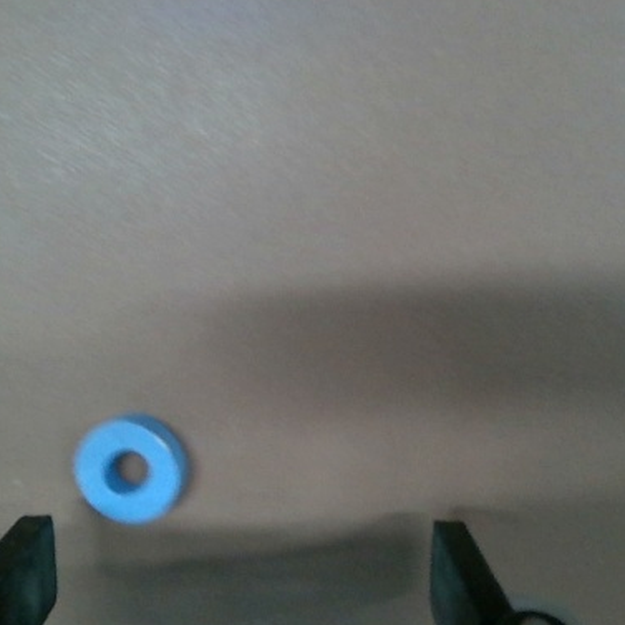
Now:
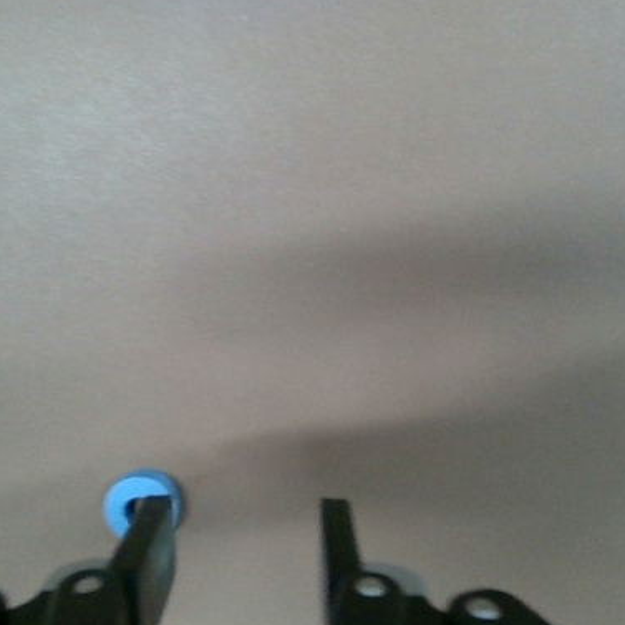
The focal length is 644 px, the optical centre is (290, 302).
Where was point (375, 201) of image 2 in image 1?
out of view
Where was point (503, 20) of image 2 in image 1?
out of view
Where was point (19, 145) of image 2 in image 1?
out of view
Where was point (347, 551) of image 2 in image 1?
on the gripper
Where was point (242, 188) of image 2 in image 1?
out of view
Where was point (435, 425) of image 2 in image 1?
[594, 323]
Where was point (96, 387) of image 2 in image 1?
[105, 213]
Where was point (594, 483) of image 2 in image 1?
out of view
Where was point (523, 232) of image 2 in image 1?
out of view
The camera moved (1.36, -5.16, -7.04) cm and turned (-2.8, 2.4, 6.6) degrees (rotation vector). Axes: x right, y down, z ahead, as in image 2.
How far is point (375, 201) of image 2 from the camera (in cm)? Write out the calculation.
In image 1: out of view, so can't triangulate
Depth: about 20.6 cm
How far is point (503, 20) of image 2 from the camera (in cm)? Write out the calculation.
In image 1: out of view, so can't triangulate
Depth: about 19.6 cm
